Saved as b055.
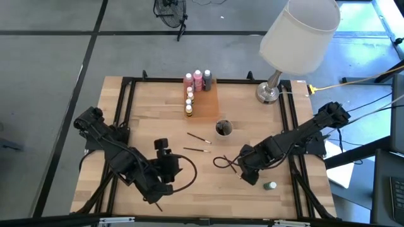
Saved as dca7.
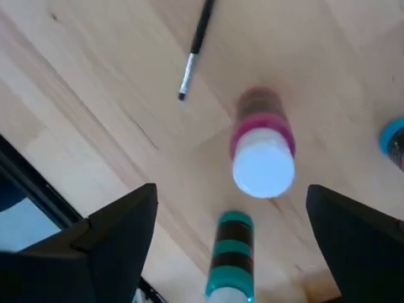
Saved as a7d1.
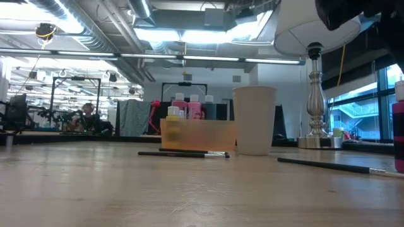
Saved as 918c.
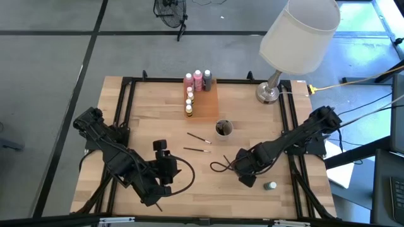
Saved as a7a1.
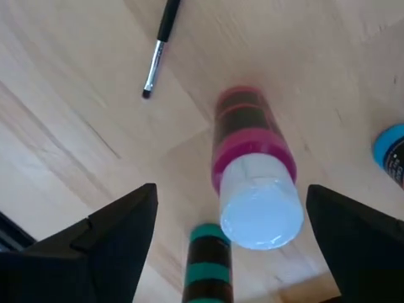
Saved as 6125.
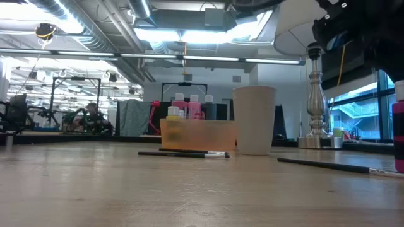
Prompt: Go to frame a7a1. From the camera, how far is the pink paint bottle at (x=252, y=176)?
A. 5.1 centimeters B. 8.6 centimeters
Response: B

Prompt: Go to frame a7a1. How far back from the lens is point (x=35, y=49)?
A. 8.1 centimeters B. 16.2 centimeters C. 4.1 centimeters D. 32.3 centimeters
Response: B

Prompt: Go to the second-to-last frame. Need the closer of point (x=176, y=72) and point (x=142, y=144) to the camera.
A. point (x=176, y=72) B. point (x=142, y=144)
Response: A

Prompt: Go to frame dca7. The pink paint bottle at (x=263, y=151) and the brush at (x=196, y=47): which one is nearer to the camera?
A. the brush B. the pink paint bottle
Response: B

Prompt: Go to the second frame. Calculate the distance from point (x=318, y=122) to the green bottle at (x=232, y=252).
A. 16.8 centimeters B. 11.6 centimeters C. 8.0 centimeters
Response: B

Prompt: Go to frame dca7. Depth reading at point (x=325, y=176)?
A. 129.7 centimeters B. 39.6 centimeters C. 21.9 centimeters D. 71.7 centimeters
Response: C

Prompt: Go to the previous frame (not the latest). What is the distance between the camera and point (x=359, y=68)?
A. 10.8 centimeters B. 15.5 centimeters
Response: B

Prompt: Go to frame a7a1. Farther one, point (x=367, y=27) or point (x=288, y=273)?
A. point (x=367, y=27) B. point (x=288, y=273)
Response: B

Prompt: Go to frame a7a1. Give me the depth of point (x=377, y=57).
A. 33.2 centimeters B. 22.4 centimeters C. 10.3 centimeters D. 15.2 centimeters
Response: D

